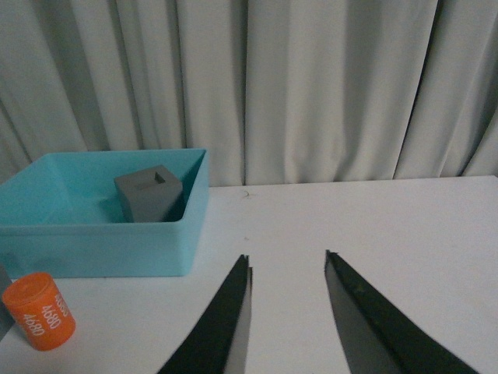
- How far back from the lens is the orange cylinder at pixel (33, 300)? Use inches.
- 12.5 in.
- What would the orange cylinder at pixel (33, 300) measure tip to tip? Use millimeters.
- 89 mm.
